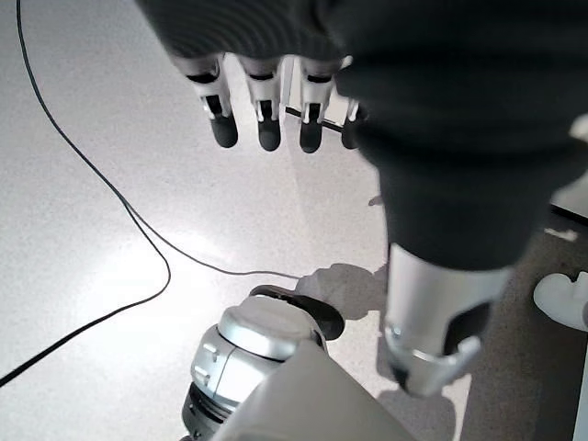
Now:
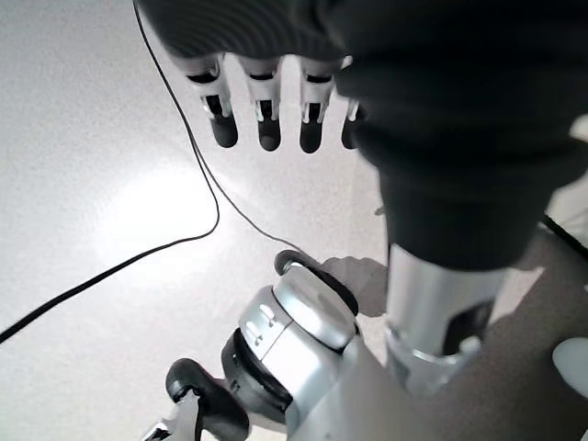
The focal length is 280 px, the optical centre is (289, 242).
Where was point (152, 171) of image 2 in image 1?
[98, 253]
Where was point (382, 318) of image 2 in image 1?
[368, 319]
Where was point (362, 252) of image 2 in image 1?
[329, 262]
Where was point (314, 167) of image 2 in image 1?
[259, 198]
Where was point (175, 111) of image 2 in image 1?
[106, 189]
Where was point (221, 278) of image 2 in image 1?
[200, 337]
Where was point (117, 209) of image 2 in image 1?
[71, 304]
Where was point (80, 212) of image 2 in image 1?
[32, 319]
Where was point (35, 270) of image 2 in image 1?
out of view
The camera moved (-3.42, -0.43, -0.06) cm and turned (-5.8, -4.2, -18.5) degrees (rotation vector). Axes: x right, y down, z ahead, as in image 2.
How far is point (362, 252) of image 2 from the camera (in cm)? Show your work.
Match in image 1: (329, 262)
Lens distortion: small
Without the rotation = (329, 262) rotated by (5.8, 4.2, 18.5) degrees = (346, 249)
Shift in x = 346 - 362 = -16 px
Pixels from centre = 346 - 289 = 57 px
Depth = (focal length * move right - pixels from centre * move ahead) / shift = (280 * (-3.42) - 57 * (-0.06)) / (-16) = (-957.6 - (-3.42)) / (-16) = -954.18 / (-16) = 59.6 cm
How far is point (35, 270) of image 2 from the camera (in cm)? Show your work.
Match in image 1: out of view, so can't triangulate
Depth by eye ~ 57.5 cm
